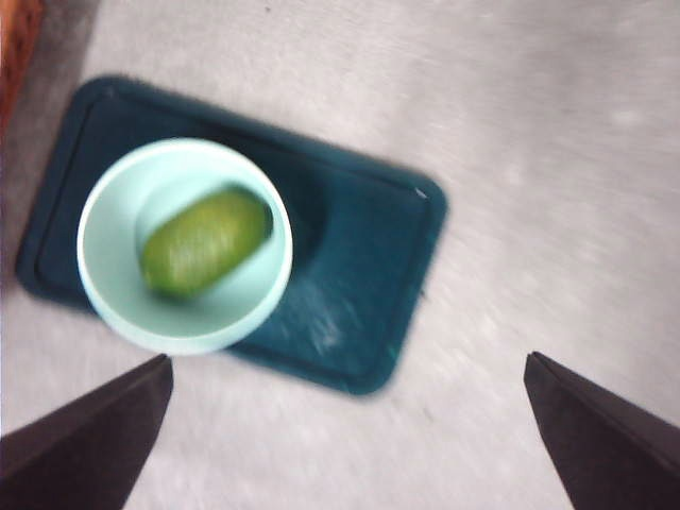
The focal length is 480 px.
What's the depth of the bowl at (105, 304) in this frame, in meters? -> 0.274 meters
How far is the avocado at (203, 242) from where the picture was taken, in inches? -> 11.1 inches
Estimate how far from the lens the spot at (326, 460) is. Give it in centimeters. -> 33.6 centimeters
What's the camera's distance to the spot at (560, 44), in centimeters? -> 34.4 centimeters
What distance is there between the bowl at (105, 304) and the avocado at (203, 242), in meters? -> 0.064 meters
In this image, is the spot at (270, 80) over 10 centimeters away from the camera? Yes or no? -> Yes
